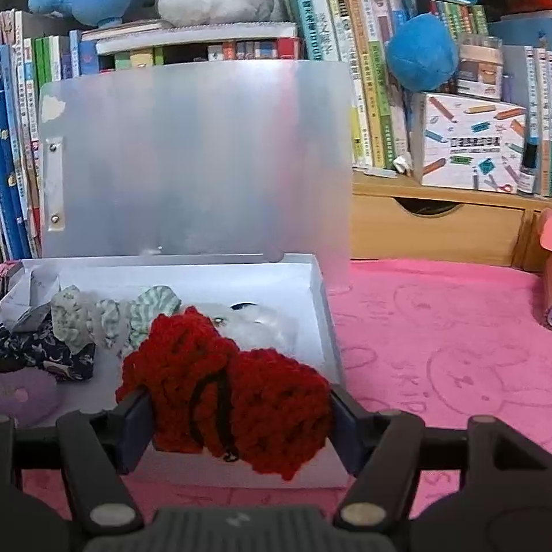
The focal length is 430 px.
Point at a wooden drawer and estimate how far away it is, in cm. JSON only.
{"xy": [460, 232], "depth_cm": 41.0}
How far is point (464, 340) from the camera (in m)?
0.33
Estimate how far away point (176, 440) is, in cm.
13.0
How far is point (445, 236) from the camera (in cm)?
41.3
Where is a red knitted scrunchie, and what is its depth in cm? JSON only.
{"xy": [255, 406], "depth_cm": 12.5}
